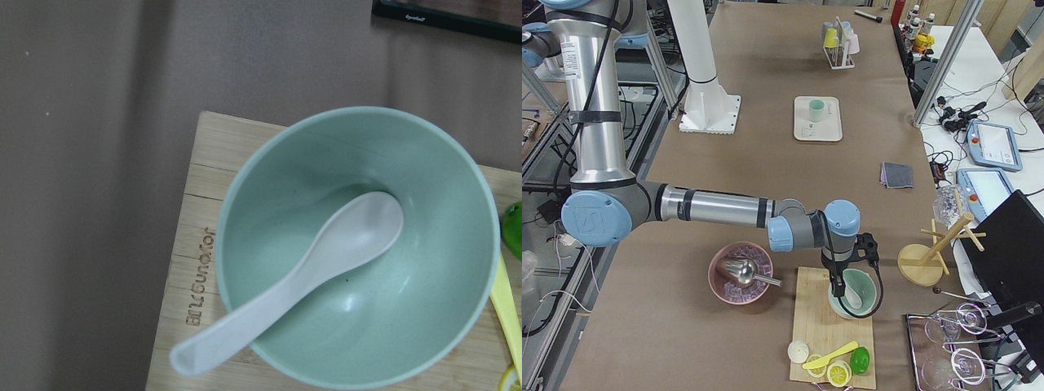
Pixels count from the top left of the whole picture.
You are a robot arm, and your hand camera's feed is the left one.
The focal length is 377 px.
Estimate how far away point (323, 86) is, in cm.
30.0
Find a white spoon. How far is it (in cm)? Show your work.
Position in the image: (309, 276)
Opposite edges: (175, 370), (399, 203)
Apparent size = sqrt((399 - 175)**2 + (370 - 203)**2) = 279 px
True size ~ 14.7 cm
Depth = focal length * true size / apparent size = 377 * 14.7 / 279 = 19.9 cm
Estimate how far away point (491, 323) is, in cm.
28.6
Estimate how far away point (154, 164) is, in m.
0.287
